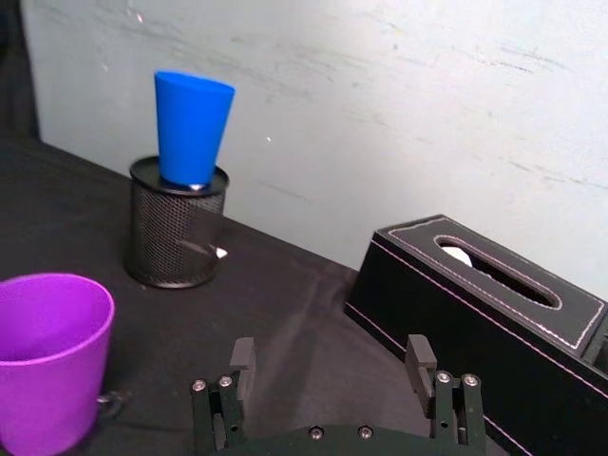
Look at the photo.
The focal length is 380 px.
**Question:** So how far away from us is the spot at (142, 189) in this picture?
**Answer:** Around 30 centimeters.

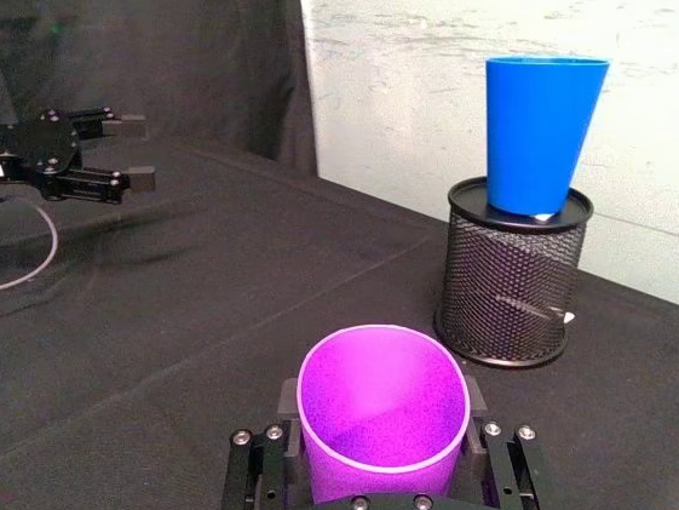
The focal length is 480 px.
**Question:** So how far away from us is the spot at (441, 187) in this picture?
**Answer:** Around 85 centimeters.

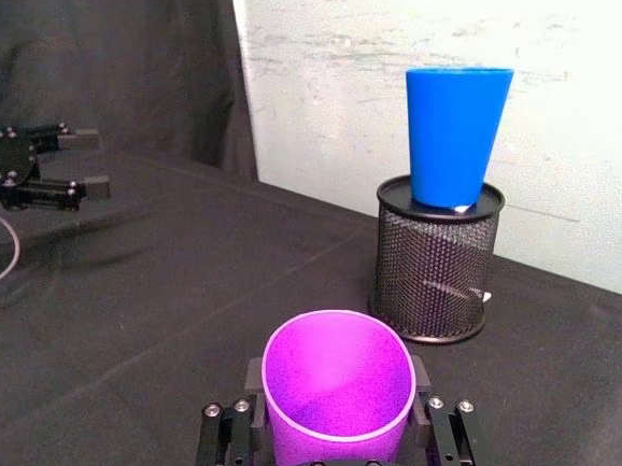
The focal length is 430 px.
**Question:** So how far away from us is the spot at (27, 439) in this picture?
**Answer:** Around 23 centimeters.

